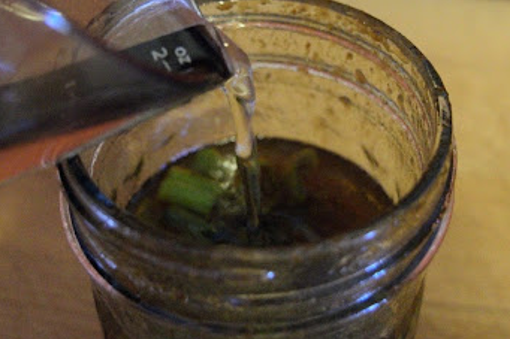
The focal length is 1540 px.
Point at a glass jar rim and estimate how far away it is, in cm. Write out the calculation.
Position in the image: (319, 248)
Edge pixels: (71, 233), (450, 123)
Span in pixels = √((450 - 71)² + (233 - 123)²) = 395 px
Physical span ≈ 6.9 cm
Depth = focal length · physical span / span in pixels = 1540 · 6.9 / 395 = 26.9 cm
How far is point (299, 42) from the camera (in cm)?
32.1
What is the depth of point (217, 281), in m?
0.261
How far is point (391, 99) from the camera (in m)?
0.310
